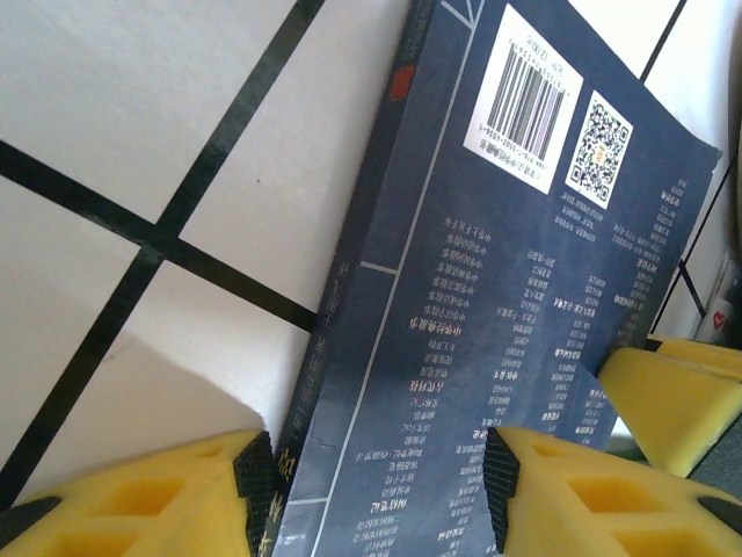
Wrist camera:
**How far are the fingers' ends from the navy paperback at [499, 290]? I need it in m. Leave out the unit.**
0.047

